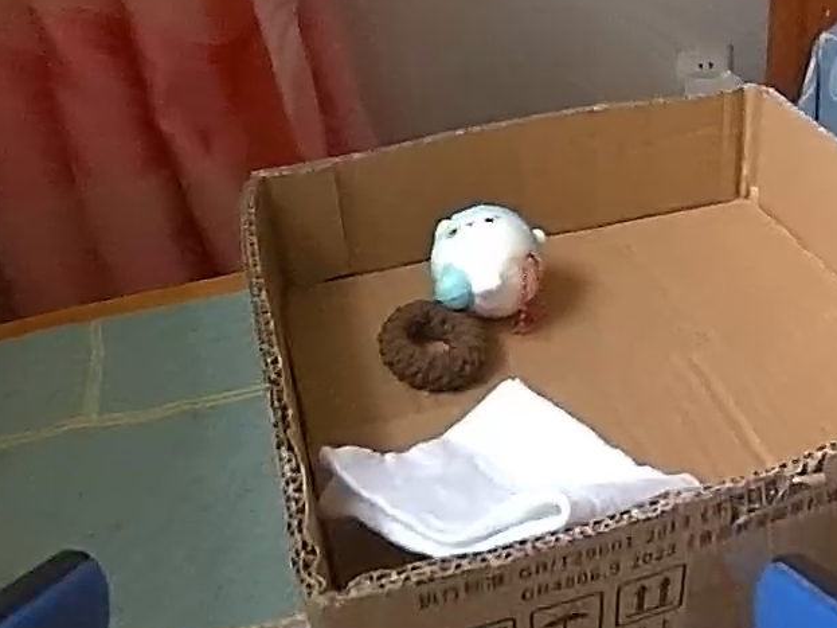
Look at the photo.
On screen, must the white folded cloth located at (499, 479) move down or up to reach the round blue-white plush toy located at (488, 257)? up
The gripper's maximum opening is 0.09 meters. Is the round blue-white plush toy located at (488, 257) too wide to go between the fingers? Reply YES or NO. NO
